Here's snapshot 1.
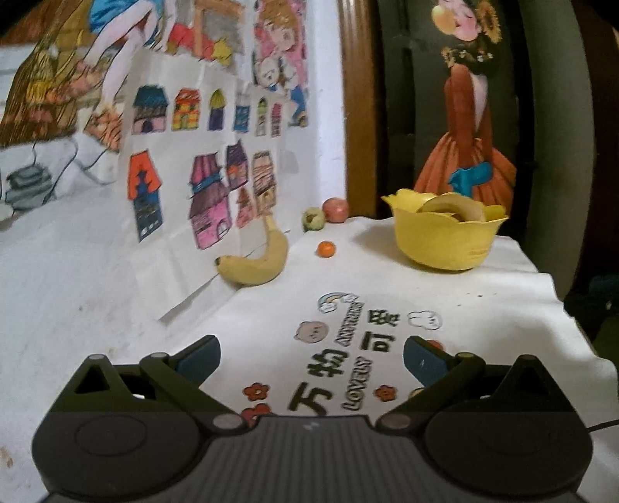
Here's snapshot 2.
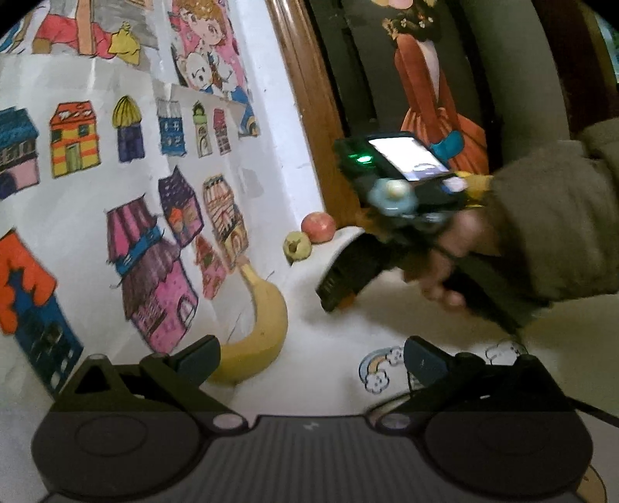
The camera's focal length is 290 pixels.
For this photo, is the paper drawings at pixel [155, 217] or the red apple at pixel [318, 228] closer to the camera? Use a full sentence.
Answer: Of the paper drawings at pixel [155, 217] and the red apple at pixel [318, 228], nearest the camera position is the paper drawings.
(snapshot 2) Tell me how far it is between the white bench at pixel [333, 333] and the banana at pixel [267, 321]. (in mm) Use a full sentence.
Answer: distance from the white bench at pixel [333, 333] to the banana at pixel [267, 321] is roughly 70 mm
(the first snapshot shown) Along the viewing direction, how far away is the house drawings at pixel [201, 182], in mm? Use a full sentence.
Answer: The house drawings at pixel [201, 182] lies at roughly 302 mm from the camera.
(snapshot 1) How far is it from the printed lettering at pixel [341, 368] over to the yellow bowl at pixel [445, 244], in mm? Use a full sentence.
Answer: The vector from the printed lettering at pixel [341, 368] to the yellow bowl at pixel [445, 244] has a length of 241 mm.
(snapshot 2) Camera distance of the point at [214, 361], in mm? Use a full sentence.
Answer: The point at [214, 361] has a depth from the camera of 131 mm.
